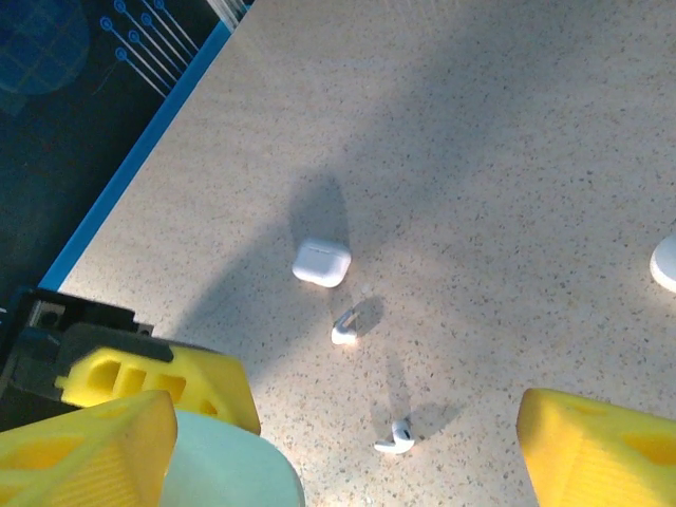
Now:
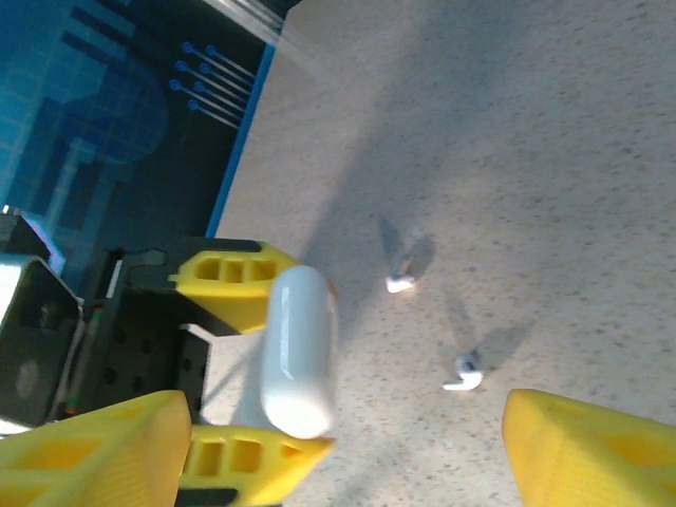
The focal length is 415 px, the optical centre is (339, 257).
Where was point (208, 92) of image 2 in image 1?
[142, 46]
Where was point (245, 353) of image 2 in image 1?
hidden
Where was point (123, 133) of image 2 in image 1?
[22, 55]
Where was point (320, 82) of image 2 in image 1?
[283, 96]
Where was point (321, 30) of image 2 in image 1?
[293, 41]
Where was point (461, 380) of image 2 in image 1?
[392, 443]
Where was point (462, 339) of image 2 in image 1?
[396, 404]
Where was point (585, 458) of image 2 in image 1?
on the gripper
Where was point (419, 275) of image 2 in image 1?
[363, 332]
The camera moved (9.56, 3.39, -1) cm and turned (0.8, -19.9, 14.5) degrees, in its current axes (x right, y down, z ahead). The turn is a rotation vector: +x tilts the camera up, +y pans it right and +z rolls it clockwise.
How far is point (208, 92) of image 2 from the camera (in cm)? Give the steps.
Match in image 1: (142, 46)
Lens distortion: small
Without the rotation = (142, 46) rotated by (-0.8, 19.9, -14.5) degrees = (259, 108)
Shift in x = 259 - 208 = 51 px
Pixels from centre = 259 - 339 = -80 px
Depth = (focal length * move right - pixels from centre * move ahead) / shift = (415 * 9.56 - (-80) * (-1)) / 51 = (3967.4 - 80) / 51 = 3887.4 / 51 = 76.2 cm
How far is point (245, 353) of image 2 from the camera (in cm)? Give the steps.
Match in image 1: hidden, so can't triangulate
Depth by eye ~ 53.3 cm
